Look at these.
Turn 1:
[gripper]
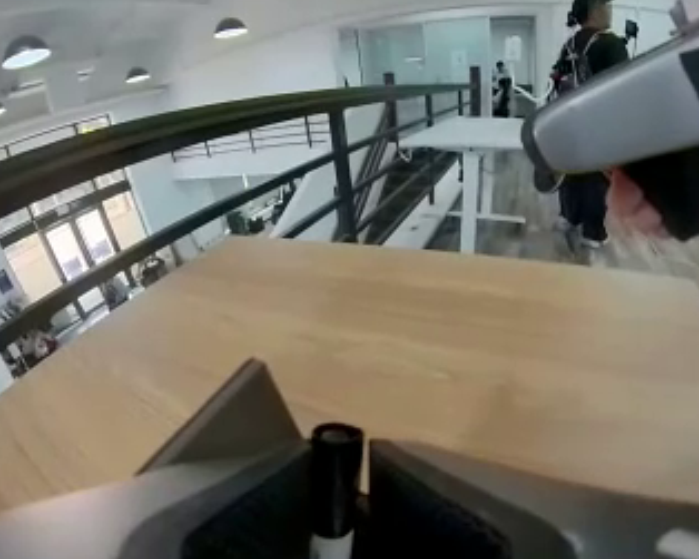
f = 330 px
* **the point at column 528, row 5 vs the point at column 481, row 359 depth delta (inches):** 128.5
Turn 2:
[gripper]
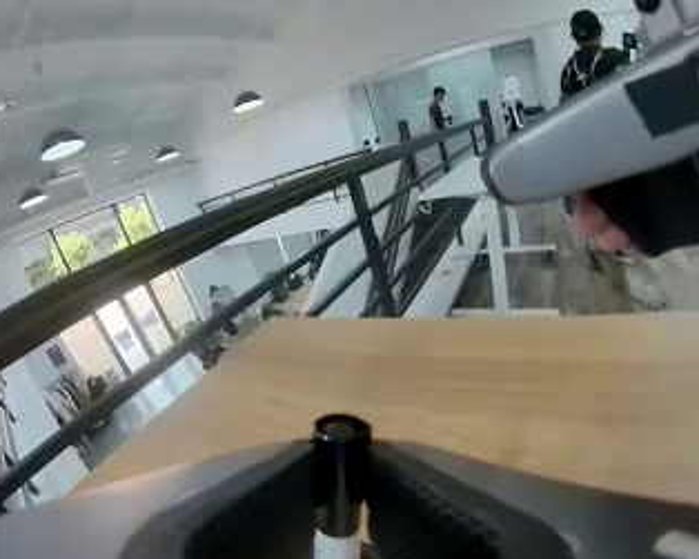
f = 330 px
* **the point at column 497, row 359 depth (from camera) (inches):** 16.1
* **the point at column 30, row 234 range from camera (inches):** 180.9
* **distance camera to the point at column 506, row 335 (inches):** 17.7
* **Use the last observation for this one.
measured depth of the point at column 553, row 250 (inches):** 84.6
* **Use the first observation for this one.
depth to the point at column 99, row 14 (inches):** 139.6
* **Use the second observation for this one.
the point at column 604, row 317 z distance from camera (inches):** 16.1
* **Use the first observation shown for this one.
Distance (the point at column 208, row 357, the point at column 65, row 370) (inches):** 7.7
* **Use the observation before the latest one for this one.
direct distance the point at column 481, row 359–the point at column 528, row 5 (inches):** 218.7
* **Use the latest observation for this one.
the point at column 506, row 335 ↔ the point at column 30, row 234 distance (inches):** 286.9
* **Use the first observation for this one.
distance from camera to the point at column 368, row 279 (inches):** 17.1
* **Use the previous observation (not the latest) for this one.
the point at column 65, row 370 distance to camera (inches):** 12.7
